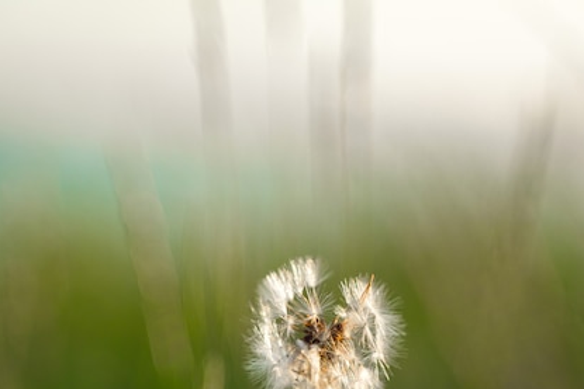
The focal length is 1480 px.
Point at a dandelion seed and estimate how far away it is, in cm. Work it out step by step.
Position in the image: (322, 339)
Endpoints: (256, 301), (387, 377)
Apparent size = sqrt((387 - 256)^2 + (377 - 301)^2) = 151 px
True size: about 3.9 cm
Distance from the camera = focal length * true size / apparent size = 1480 * 3.9 / 151 = 38.2 cm
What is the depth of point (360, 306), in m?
0.38
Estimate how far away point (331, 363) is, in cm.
37.0
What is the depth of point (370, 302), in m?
0.39
